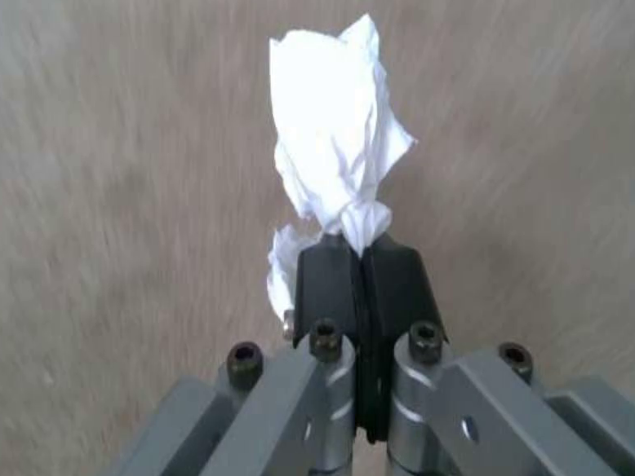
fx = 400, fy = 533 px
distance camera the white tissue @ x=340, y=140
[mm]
Roughly 127 mm

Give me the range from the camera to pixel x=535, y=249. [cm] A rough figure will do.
Roughly 24 cm

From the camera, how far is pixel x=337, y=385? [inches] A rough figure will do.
Roughly 4 in

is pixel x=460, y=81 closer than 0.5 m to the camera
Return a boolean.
True

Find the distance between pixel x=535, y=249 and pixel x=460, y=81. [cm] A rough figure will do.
Roughly 10 cm

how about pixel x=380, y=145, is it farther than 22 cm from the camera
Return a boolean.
False

